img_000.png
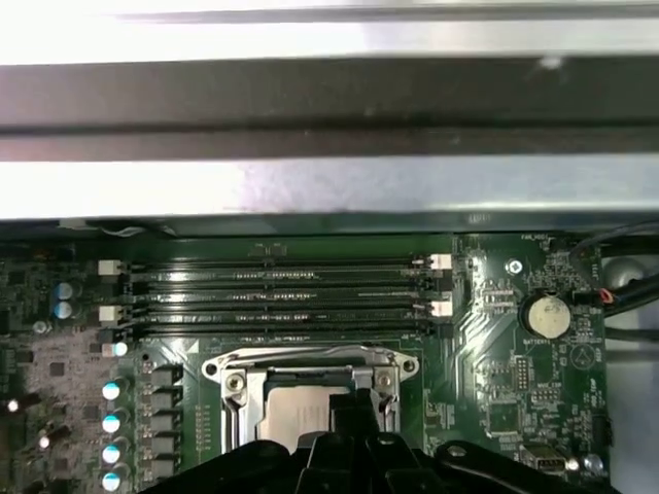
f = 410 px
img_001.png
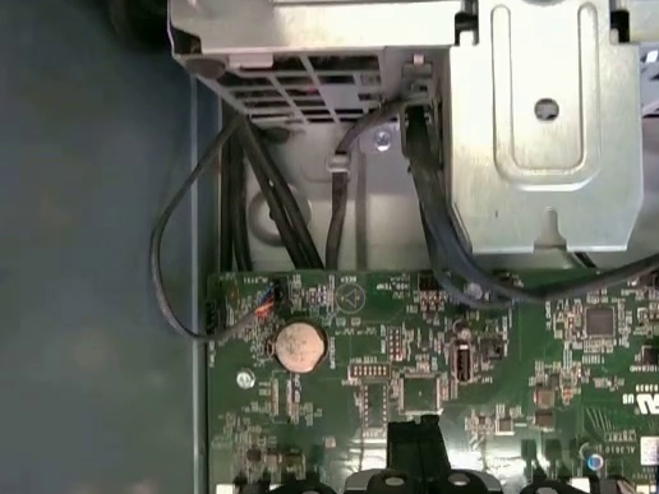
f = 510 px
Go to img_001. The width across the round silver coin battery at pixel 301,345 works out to 0.020 metres.
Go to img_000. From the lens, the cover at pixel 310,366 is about 0.192 metres away.
